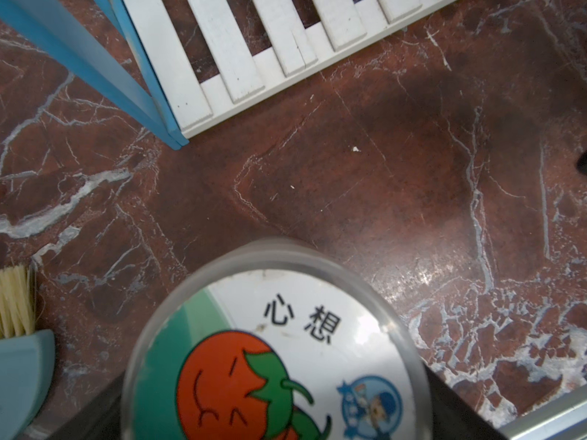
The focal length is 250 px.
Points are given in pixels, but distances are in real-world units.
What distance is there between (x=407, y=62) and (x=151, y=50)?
0.494 feet

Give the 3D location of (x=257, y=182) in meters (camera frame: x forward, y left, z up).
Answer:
(0.151, 0.023, 0.022)

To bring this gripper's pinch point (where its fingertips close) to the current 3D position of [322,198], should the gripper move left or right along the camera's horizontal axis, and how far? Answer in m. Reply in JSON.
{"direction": "right", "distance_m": 0.024}

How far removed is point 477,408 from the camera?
15.8cm

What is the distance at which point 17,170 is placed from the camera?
14.1cm

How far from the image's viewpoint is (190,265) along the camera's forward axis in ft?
0.485

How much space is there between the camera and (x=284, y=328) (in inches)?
2.56

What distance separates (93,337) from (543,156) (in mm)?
296

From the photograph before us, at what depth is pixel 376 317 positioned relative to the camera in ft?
0.218

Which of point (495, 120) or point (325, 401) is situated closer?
point (325, 401)

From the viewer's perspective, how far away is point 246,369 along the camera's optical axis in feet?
0.210

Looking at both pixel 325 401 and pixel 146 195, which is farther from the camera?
pixel 146 195

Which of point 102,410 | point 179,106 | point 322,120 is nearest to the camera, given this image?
point 102,410

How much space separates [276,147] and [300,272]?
0.103m

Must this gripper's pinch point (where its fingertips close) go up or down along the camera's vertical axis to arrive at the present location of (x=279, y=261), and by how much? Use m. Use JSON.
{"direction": "up", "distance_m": 0.040}

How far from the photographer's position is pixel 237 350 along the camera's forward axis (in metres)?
0.064

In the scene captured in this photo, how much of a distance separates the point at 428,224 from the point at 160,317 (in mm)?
152

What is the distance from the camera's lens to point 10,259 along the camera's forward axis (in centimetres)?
14.1

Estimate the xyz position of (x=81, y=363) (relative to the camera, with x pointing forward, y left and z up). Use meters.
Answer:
(0.143, 0.131, -0.083)

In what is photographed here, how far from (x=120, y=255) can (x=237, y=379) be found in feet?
0.410

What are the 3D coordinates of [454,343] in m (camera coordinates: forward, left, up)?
(0.158, -0.097, -0.070)

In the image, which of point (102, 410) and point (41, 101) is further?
point (41, 101)

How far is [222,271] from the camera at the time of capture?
0.065m

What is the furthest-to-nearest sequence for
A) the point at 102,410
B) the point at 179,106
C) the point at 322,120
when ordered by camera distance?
1. the point at 322,120
2. the point at 179,106
3. the point at 102,410

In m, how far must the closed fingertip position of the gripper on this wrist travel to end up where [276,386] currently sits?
0.033

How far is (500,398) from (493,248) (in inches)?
3.32

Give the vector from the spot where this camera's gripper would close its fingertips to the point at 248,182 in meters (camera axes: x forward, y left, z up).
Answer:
(0.056, 0.021, 0.072)
